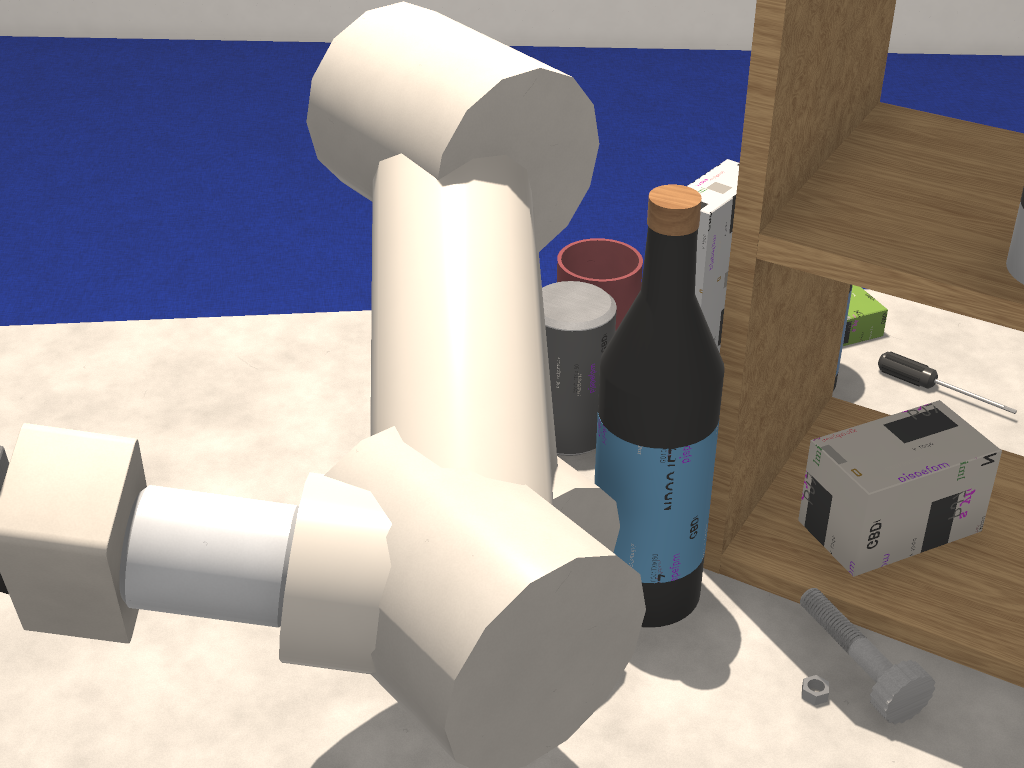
### So how far is the point at [893, 550] from the bolt located at [893, 683]? Measure in m.
Estimated: 0.129 metres.

### Guess how far the point at [618, 658] is from the lens. Measure in m.
I'd estimate 0.590 metres.

### Depth reading at the can located at [576, 359]? Measure in m.
It's roughly 1.053 metres from the lens.

### Camera-to-point at [1021, 249] range? Measure in m.
The camera is 0.795 metres from the point at [1021, 249].

### Estimate how far from the lens the screwdriver located at [923, 376] is. Measure in m.
Its depth is about 1.175 metres.

### Tell me the distance between the camera and the box located at [897, 486]. Measure in m.
Maybe 0.940 metres.

### Less than 2 metres between the lens and the bolt located at [893, 683]?
yes

